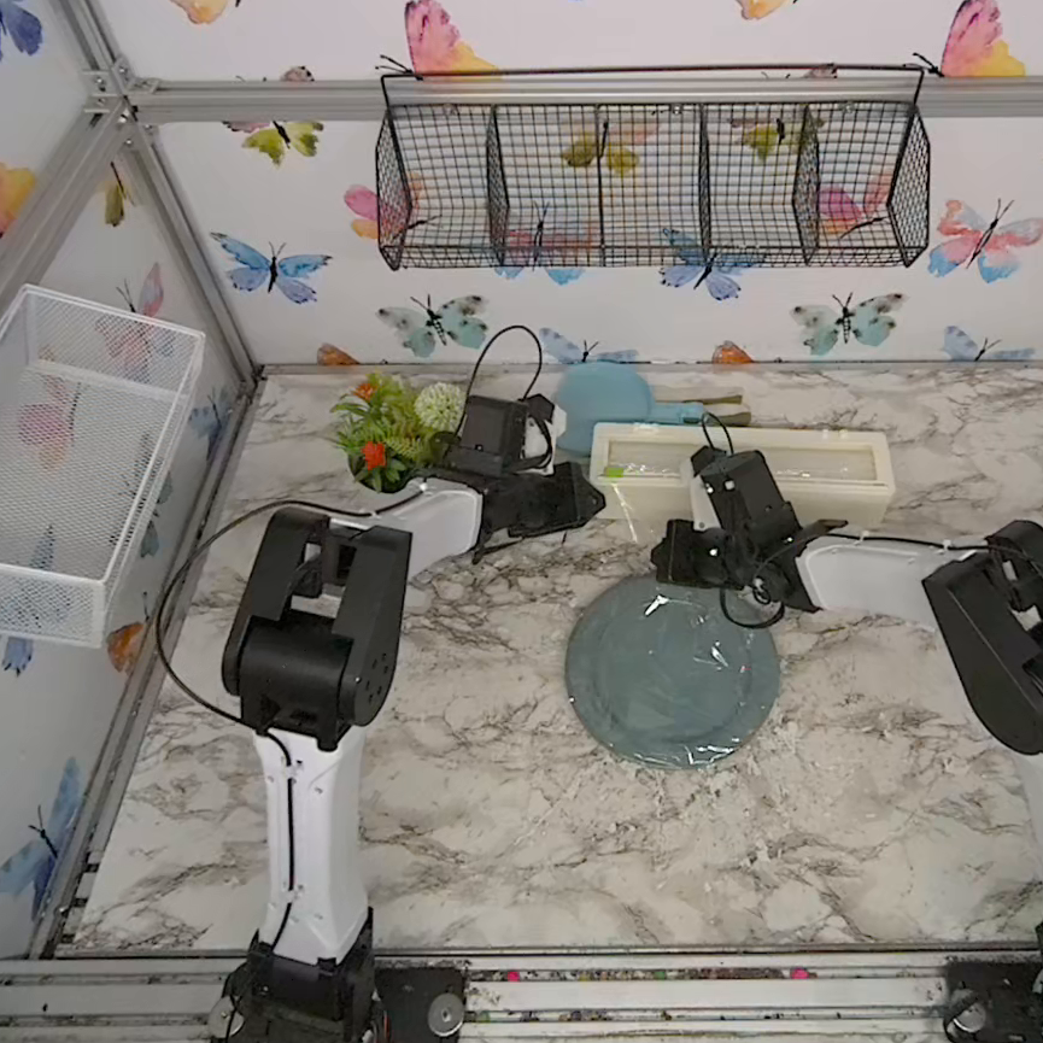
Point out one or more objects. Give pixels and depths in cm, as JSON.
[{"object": "aluminium front rail", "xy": [3, 1014], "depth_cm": 76.5}]
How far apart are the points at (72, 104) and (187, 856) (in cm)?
74.2
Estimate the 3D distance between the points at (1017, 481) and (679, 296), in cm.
48.0
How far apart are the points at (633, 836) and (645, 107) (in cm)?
72.5
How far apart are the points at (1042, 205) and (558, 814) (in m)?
0.861
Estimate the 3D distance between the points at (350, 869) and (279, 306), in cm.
76.1
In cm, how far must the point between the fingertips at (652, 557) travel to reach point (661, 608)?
7.2
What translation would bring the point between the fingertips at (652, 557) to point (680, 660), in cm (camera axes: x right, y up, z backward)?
2.7, -9.6, 8.8
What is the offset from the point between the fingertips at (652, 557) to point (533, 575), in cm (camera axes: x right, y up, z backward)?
-13.5, -2.1, -0.4
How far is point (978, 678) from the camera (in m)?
0.582
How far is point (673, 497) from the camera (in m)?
1.016
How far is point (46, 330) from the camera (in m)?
0.782
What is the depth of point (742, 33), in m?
0.919
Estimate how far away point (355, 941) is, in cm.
66.3
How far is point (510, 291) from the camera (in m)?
1.176
